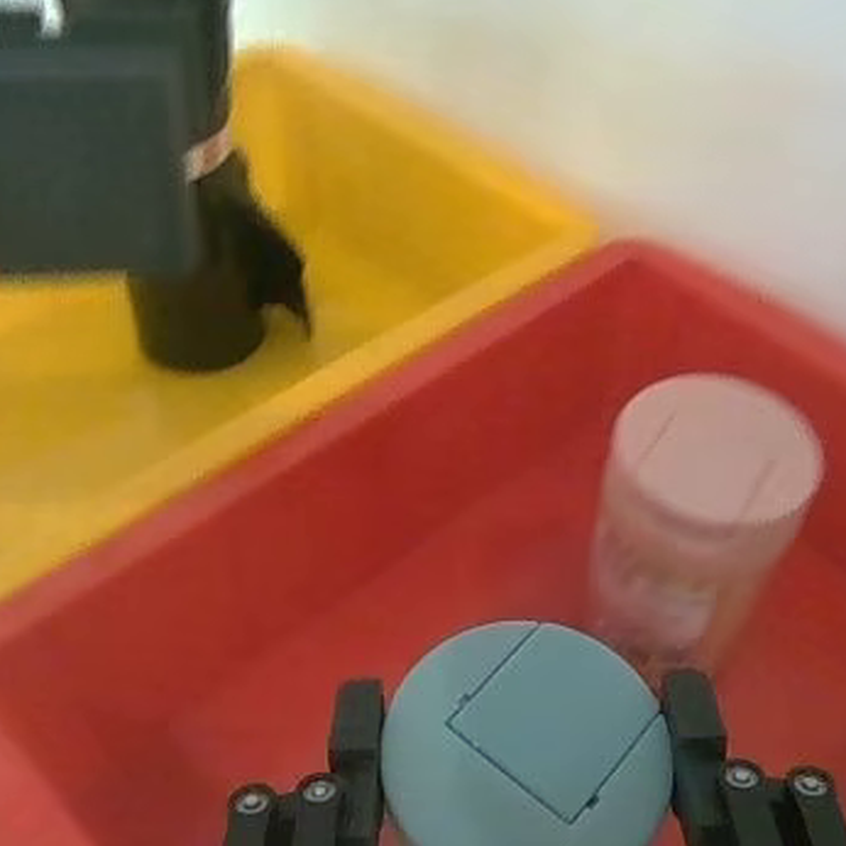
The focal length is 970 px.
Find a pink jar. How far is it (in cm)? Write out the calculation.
Pixel: (712, 463)
Edges: (606, 489), (773, 563)
Size in pixels = sqrt((773 - 606)**2 + (563 - 489)**2) = 183 px
Actual size ~ 4.4 cm
Depth = focal length * actual size / size in pixels = 970 * 4.4 / 183 = 23.3 cm
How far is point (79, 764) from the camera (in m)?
0.237
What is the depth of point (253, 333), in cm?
35.3
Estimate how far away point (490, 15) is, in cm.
32.8
